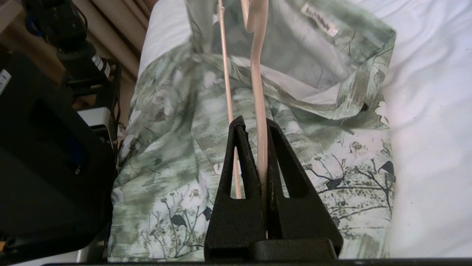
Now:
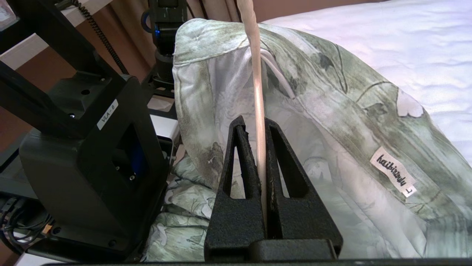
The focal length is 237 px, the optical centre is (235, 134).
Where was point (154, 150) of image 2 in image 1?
[84, 131]
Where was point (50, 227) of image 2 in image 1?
[4, 242]
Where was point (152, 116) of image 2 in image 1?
[79, 112]
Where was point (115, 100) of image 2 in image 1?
[5, 69]
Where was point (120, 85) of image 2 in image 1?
[5, 59]
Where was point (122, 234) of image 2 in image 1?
[81, 213]
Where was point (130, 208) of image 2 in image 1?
[79, 186]
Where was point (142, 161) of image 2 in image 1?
[76, 143]
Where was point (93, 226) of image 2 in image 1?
[48, 217]
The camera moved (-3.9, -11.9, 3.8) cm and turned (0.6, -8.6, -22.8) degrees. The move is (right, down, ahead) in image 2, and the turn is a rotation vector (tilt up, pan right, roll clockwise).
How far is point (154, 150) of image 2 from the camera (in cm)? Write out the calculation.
In image 1: (84, 131)
Lens distortion: small
Corrected for the turn = (84, 131) rotated by (-0.6, 8.6, 22.8) degrees = (140, 86)
Disparity in y = 86 - 150 = -64 px
Pixels from centre = 86 - 134 = -48 px
Depth = (focal length * move down - pixels from centre * move ahead) / disparity = (237 * (-11.9) - (-48) * 3.8) / (-64) = (-2820.3 - (-182.4)) / (-64) = -2637.9 / (-64) = 41.2 cm
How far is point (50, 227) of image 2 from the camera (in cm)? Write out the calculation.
In image 1: (4, 242)
Lens distortion: small
Corrected for the turn = (4, 242) rotated by (-0.6, 8.6, 22.8) degrees = (44, 151)
Disparity in y = 151 - 227 = -76 px
Pixels from centre = 151 - 134 = 17 px
Depth = (focal length * move down - pixels from centre * move ahead) / disparity = (237 * (-11.9) - 17 * 3.8) / (-76) = (-2820.3 - 64.6) / (-76) = -2884.9 / (-76) = 38.0 cm
